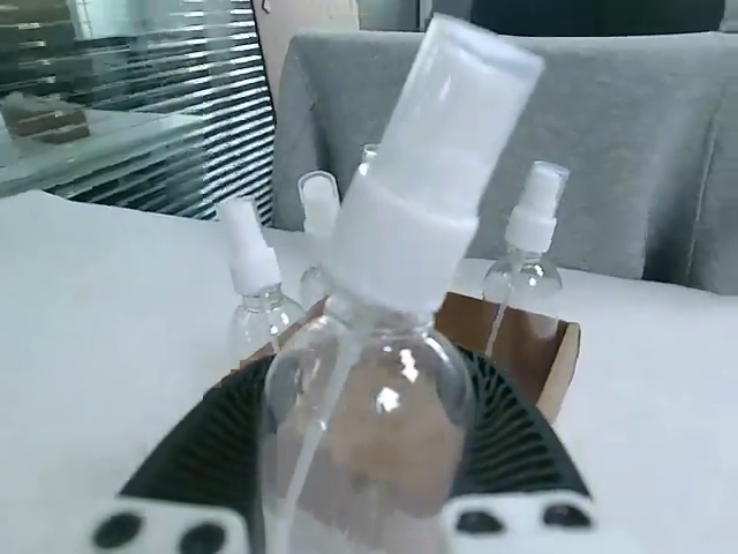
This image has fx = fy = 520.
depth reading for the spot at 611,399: 0.341 m
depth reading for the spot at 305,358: 0.097 m
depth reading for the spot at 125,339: 0.394 m
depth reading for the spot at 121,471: 0.287 m
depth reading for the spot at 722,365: 0.371 m
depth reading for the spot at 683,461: 0.297 m
